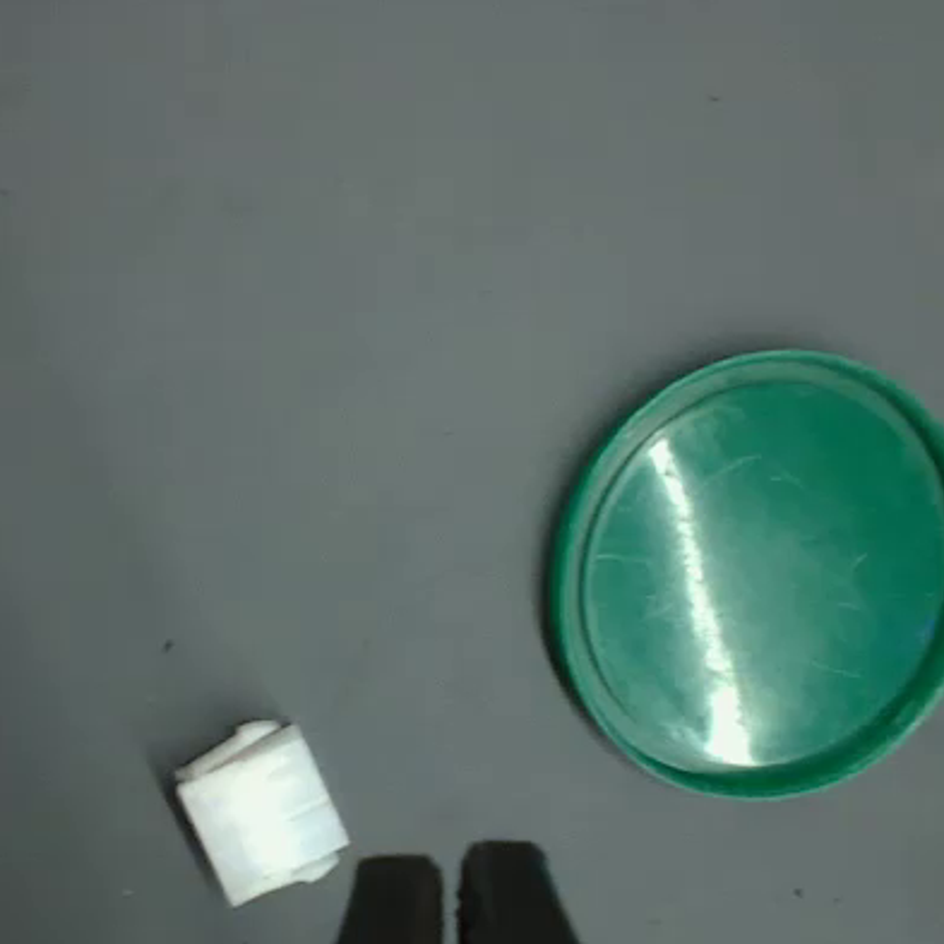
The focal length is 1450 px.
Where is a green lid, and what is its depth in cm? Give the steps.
Position in the image: (765, 596)
Endpoints: (608, 735), (927, 416)
Size in pixels = √((927 − 608)² + (735 − 416)²) = 451 px
True size ≈ 8.5 cm
Distance = focal length × true size ÷ size in pixels = 1450 × 8.5 ÷ 451 = 27.3 cm
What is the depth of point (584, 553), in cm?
27.1
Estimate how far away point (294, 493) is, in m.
0.26
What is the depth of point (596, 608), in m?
0.27
